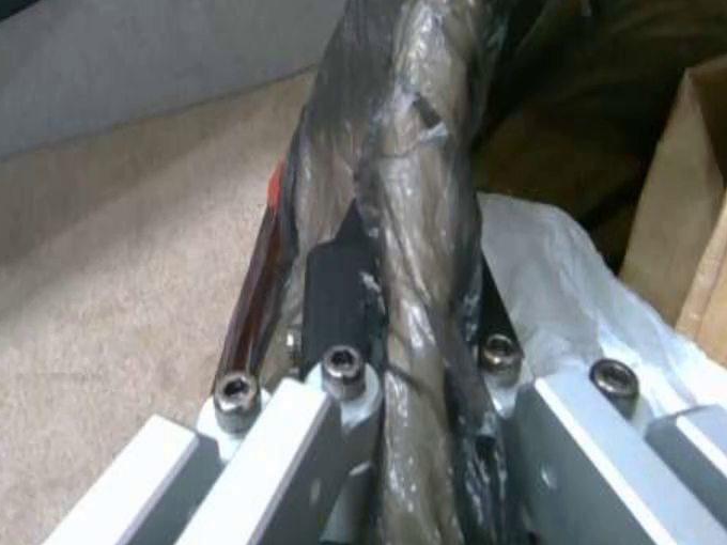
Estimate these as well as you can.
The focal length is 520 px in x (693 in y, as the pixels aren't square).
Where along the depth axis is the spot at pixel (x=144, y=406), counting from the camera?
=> Roughly 0.509 m.
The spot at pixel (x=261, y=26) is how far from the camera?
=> Roughly 0.589 m.
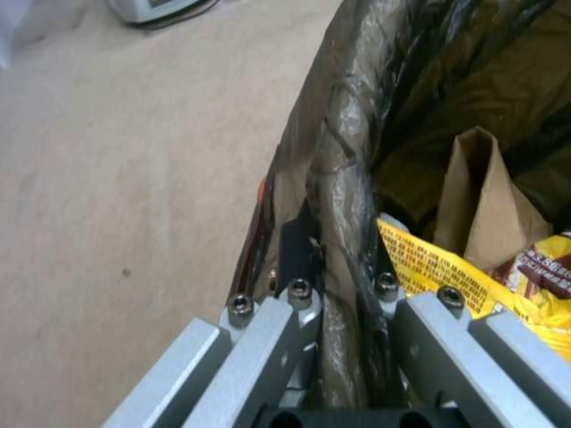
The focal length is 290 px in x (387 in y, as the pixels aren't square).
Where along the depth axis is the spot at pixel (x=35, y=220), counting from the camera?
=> Roughly 0.798 m.
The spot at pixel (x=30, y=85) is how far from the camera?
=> Roughly 1.227 m.
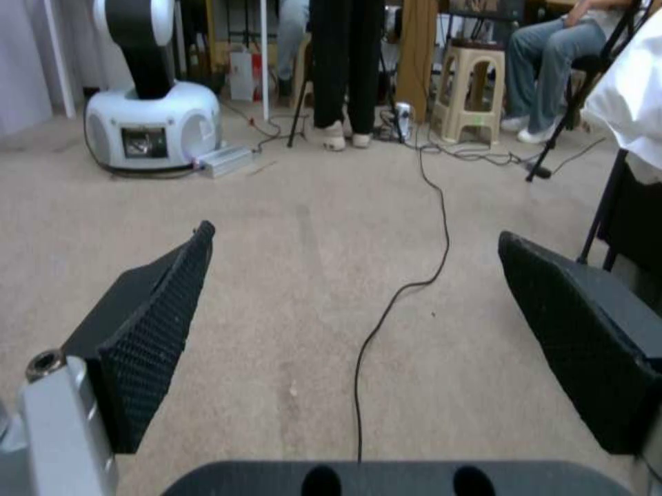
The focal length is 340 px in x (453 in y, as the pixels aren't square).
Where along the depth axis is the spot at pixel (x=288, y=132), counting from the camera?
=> Roughly 2.094 m.
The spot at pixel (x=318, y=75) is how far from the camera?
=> Roughly 1.791 m.
